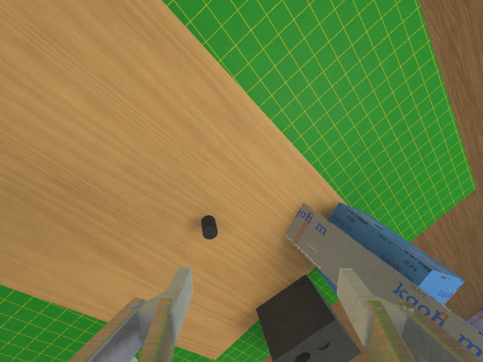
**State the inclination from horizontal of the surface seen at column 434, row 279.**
about 0 degrees

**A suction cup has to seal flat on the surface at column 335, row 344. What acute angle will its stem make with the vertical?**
about 0 degrees

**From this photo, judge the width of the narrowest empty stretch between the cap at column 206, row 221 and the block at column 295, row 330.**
about 17 cm

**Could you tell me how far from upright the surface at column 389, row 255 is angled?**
about 0 degrees

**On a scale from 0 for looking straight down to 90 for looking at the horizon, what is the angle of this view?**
about 26 degrees

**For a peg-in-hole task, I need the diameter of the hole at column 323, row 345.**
about 2 cm

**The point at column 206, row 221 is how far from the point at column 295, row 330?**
about 20 cm

